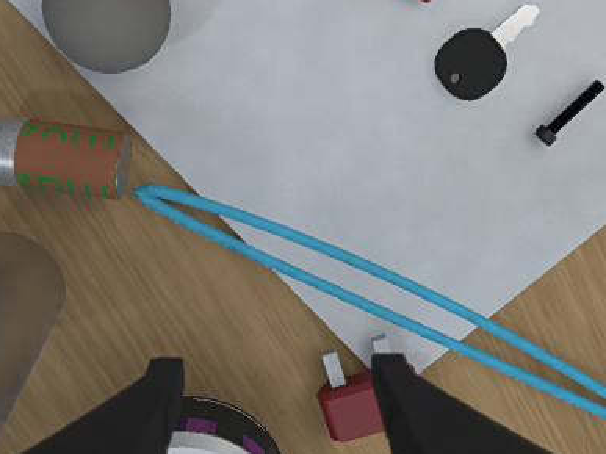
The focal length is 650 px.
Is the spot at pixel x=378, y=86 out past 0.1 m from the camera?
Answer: Yes.
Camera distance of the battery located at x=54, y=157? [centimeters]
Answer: 23.0 cm.
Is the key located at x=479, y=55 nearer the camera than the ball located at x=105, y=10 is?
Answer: No.
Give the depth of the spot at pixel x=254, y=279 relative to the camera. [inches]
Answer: 10.9 in.
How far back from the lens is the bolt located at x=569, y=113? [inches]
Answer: 9.9 in.
